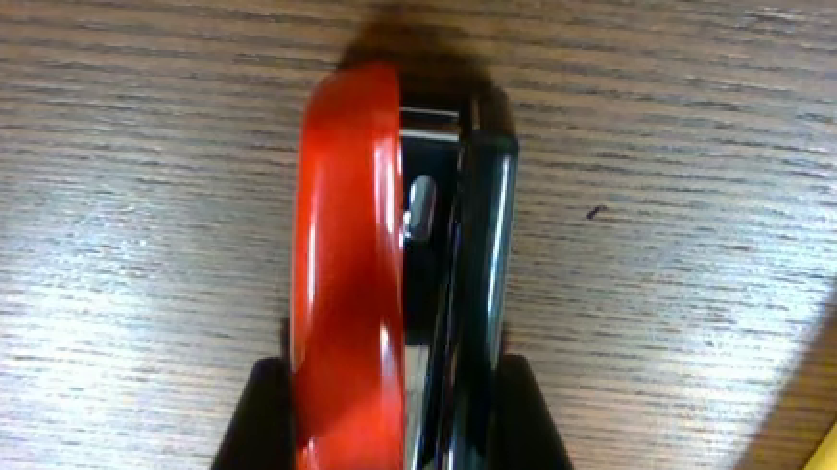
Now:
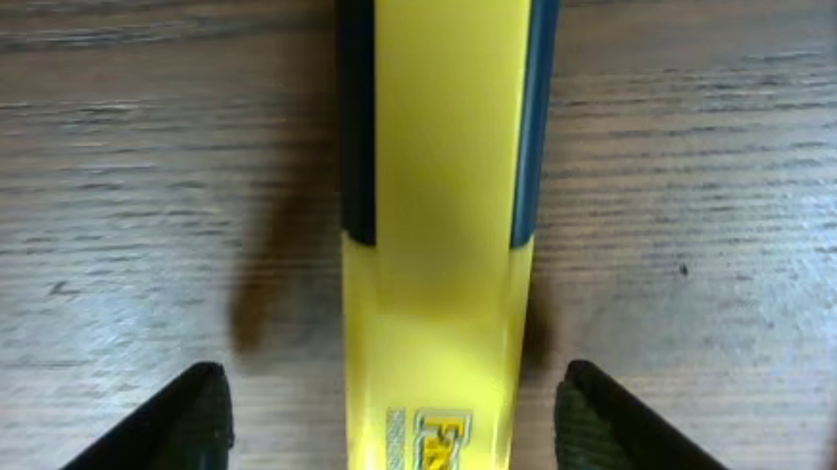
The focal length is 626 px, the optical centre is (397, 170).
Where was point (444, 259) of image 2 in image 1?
out of view
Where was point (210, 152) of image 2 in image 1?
out of view
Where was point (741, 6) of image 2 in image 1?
out of view
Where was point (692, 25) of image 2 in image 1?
out of view
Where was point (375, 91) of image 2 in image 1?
out of view
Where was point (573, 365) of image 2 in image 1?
on the gripper
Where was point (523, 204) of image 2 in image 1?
out of view
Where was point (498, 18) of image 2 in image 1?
out of view
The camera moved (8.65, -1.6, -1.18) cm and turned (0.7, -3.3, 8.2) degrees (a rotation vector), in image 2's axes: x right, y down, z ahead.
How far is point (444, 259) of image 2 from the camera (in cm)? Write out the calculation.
Match in image 1: out of view, so can't triangulate
Depth ≈ 7.4 cm
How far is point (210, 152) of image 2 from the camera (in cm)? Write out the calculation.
Match in image 1: out of view, so can't triangulate
Depth ≈ 8.6 cm
